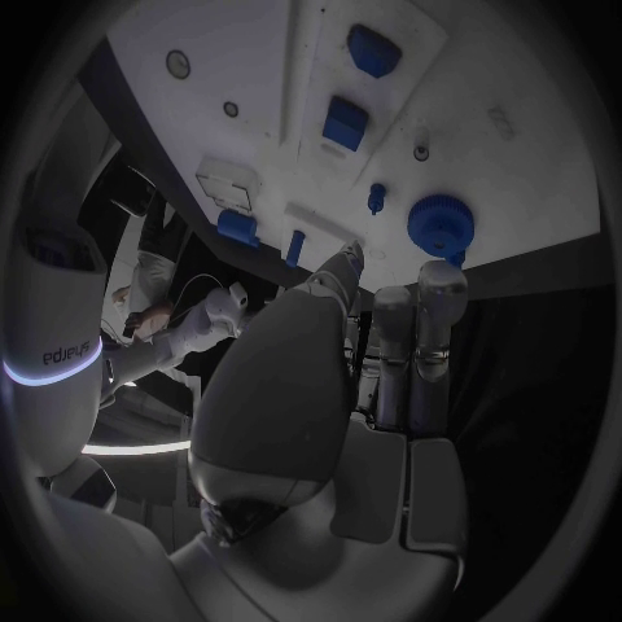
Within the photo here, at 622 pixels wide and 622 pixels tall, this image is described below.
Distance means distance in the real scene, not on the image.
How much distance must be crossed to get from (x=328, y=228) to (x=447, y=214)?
12.8 centimetres

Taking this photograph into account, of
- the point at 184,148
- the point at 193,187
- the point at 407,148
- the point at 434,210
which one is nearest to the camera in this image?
the point at 407,148

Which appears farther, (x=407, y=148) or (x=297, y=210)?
(x=297, y=210)

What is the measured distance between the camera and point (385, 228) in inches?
6.85

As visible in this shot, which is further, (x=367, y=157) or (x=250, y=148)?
(x=250, y=148)

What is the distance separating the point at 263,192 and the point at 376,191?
0.419ft

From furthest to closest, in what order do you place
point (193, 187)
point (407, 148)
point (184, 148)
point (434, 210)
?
point (193, 187)
point (184, 148)
point (434, 210)
point (407, 148)

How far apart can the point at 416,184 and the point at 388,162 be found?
0.089 feet

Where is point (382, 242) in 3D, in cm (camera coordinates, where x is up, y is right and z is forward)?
(6.7, 8.5, 20.0)

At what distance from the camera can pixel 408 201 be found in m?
0.13

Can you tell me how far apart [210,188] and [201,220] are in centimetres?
20.9

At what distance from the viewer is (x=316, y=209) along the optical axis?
18.5cm

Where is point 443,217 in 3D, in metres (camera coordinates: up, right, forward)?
(0.060, 0.103, 0.109)

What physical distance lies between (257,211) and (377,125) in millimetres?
193

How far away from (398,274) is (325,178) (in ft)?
0.58

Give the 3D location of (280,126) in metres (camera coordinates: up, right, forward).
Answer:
(0.103, -0.023, 0.096)

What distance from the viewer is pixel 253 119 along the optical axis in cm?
9.3

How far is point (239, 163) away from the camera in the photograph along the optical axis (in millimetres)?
147

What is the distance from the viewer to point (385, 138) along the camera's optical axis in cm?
8.8

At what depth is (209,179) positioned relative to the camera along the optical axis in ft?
0.48

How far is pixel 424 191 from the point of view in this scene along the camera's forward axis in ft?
0.36

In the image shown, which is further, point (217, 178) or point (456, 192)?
point (217, 178)

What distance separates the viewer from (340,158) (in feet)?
0.35
